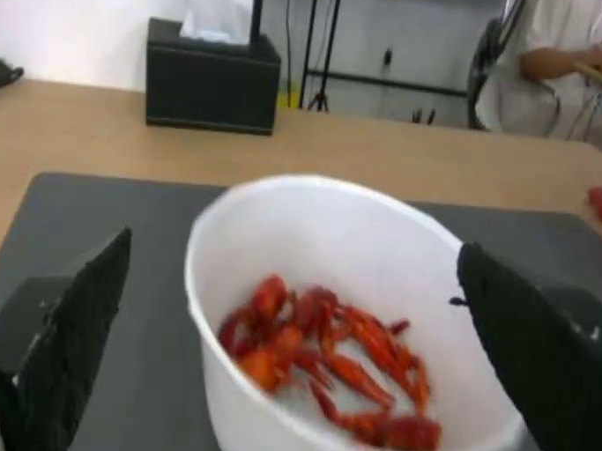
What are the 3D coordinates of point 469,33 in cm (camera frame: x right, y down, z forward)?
(118.8, -102.4, 322.1)

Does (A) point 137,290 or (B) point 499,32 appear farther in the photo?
(B) point 499,32

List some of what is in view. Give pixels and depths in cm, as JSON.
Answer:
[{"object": "bowl", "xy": [331, 352], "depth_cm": 35.1}]

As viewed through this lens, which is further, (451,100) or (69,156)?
(451,100)

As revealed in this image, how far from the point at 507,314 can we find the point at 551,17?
2.224 m

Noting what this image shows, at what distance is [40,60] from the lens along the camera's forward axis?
674 mm

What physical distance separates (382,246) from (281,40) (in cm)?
271.1

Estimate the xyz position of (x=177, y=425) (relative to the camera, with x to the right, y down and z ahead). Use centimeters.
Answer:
(-9.3, 11.3, 30.9)

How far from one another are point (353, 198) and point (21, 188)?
382 mm

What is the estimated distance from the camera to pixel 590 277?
0.598 m

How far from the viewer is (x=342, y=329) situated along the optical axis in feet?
1.220

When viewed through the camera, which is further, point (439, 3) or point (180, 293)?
point (439, 3)

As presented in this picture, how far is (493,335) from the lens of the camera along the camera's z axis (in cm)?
11.7

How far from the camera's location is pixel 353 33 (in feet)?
9.920

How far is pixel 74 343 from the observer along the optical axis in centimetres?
9.1

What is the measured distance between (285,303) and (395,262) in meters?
0.100

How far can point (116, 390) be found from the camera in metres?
0.318

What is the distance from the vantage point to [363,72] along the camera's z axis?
3146 millimetres
